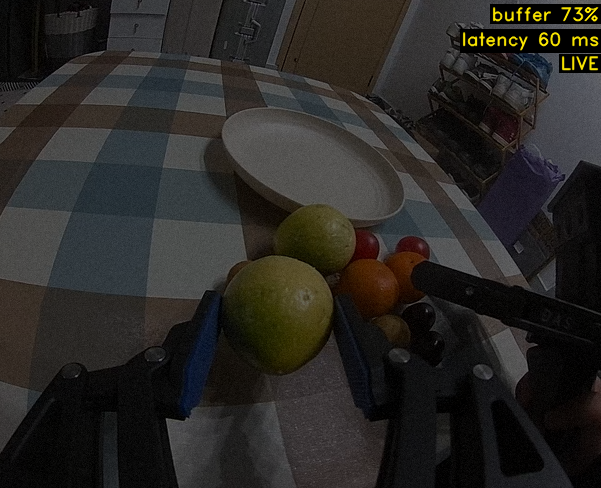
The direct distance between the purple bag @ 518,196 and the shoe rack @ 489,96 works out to 61.4 cm.
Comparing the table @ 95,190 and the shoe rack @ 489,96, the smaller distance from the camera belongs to the table.
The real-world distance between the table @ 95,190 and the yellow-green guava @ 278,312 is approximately 21.3 cm.
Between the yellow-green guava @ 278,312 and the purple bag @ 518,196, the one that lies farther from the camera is the purple bag.
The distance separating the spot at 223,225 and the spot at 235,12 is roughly 174.9 cm.
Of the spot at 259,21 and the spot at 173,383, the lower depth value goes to the spot at 173,383.
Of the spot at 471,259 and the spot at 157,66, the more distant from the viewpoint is the spot at 157,66.
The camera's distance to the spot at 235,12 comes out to 129.9 cm.
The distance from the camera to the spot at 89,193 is 20.2 cm.
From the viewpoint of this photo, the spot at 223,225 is 23.9 cm away.
